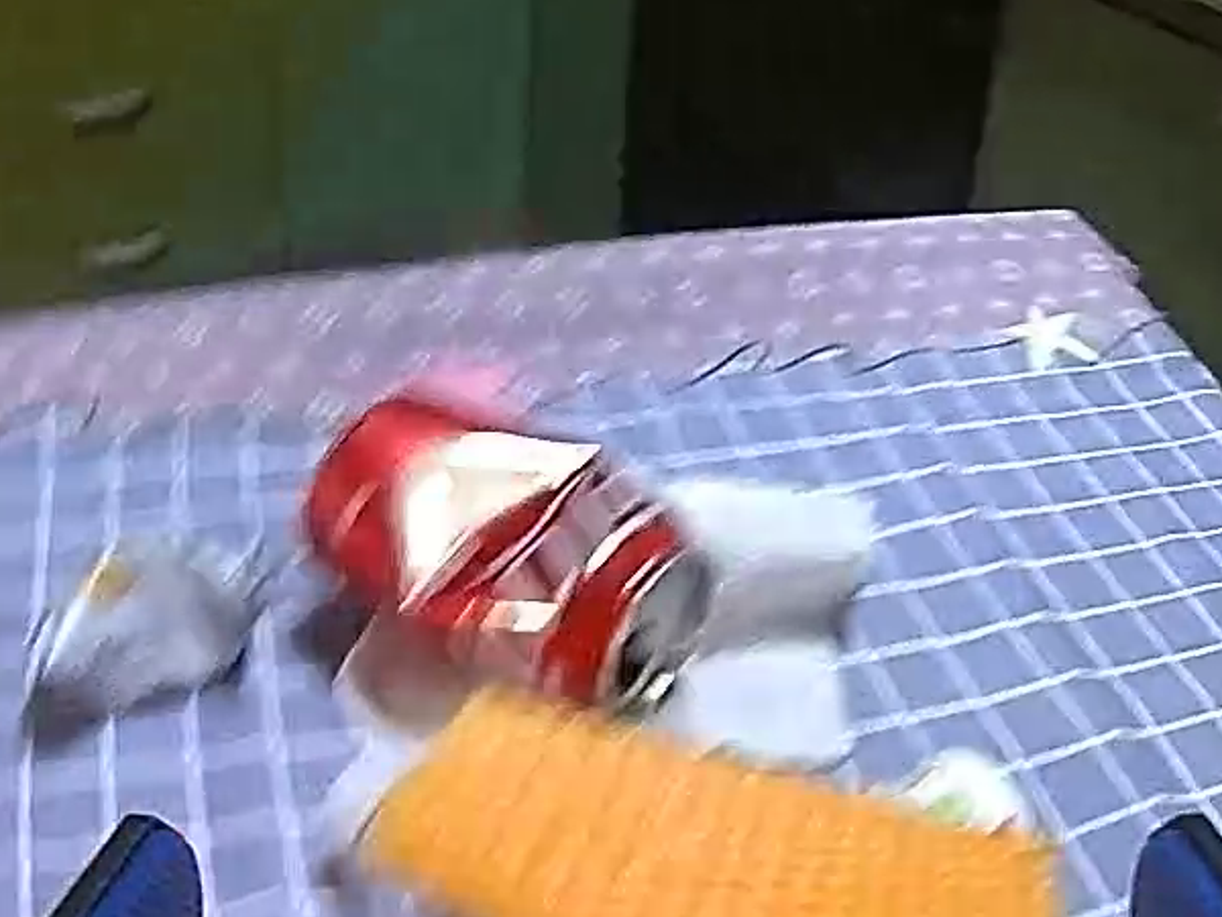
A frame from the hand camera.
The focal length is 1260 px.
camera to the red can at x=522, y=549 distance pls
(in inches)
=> 13.2 in
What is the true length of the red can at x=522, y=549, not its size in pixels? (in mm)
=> 119 mm
